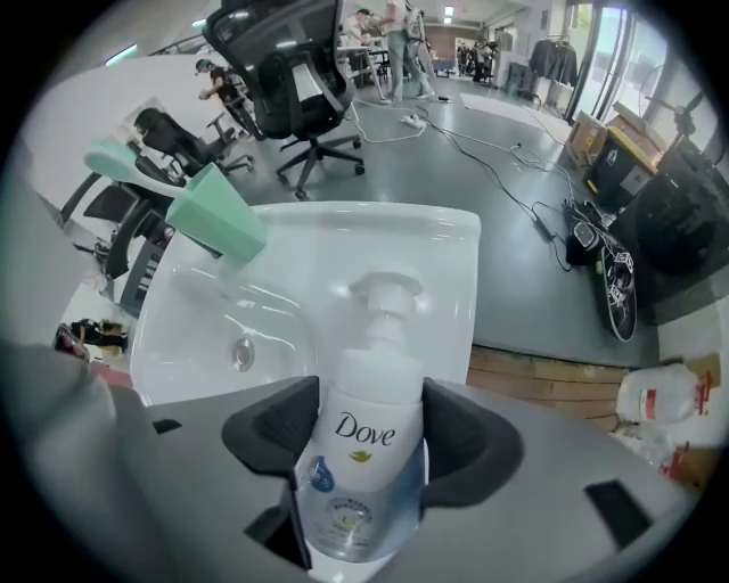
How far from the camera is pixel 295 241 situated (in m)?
0.174

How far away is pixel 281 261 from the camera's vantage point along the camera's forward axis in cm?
17.2

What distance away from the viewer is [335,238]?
0.165 metres

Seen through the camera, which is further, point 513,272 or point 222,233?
point 513,272

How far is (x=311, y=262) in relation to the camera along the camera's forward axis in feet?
0.539

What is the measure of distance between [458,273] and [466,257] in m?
0.017

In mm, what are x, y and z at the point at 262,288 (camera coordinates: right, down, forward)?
(-116, -7, 174)

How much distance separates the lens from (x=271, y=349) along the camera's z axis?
184 millimetres

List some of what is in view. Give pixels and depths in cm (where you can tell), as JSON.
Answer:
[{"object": "bottle", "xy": [365, 457]}, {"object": "white sink", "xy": [286, 263], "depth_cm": 17.0}]

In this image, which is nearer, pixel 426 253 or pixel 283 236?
pixel 426 253

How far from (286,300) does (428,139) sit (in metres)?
1.611

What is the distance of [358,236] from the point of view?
160 mm

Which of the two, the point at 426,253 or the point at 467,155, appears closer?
the point at 426,253

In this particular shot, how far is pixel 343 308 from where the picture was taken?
0.491 feet

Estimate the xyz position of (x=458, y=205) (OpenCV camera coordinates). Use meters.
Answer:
(0.473, -0.467, 0.778)

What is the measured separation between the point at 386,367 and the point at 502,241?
35.96 inches

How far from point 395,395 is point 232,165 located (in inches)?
97.91

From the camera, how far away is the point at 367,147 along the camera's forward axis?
3.590ft
